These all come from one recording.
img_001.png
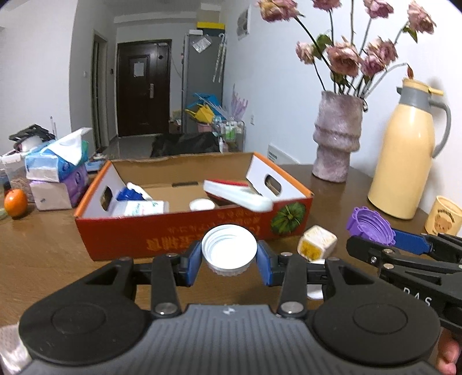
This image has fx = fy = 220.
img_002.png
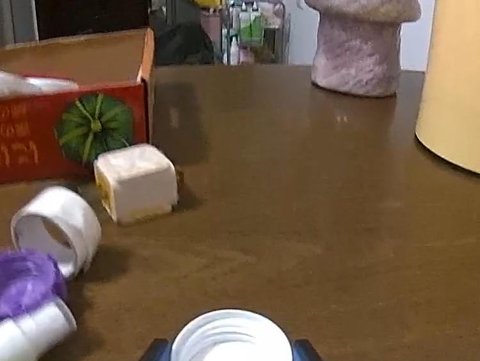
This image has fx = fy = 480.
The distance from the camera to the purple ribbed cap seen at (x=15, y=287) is 8.9in.
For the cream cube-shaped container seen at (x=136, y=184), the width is 2.0in.
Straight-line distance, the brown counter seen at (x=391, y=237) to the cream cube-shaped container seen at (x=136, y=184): 6.3in.
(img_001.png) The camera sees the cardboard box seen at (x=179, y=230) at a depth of 10.1in.
